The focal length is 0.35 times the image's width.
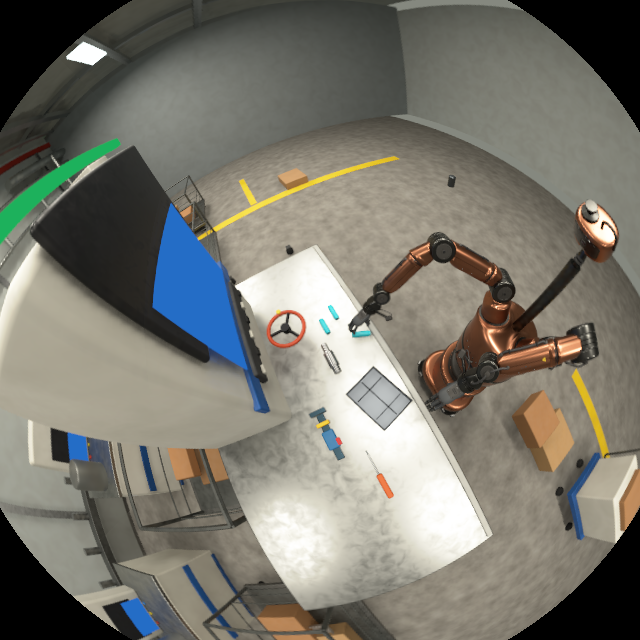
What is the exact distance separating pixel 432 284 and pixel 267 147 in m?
6.588

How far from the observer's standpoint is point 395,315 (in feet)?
6.634

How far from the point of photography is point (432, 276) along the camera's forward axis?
7.013 ft

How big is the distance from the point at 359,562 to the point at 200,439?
0.896 meters

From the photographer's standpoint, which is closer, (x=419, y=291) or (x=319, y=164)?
(x=419, y=291)

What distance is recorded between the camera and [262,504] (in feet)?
2.541

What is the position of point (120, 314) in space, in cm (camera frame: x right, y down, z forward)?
(-31.3, -0.9, 25.3)

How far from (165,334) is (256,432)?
0.742m

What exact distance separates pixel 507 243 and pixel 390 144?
3.788 m

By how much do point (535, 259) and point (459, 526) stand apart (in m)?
3.205

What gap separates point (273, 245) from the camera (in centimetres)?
282.2

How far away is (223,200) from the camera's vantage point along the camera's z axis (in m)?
3.950

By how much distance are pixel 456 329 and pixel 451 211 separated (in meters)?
1.909

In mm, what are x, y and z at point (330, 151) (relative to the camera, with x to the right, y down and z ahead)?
(246, -3946, 4203)

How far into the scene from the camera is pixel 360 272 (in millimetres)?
2331

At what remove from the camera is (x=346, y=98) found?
15.846ft

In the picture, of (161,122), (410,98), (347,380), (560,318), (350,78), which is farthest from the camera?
(410,98)

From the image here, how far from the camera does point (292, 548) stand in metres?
0.641

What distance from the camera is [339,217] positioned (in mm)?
2847

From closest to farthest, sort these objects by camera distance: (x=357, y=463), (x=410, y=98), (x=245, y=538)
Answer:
1. (x=357, y=463)
2. (x=245, y=538)
3. (x=410, y=98)

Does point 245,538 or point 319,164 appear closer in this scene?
point 245,538

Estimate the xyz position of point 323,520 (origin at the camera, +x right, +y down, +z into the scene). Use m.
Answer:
(0.015, 0.880, 0.704)

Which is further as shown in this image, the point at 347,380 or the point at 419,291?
the point at 419,291
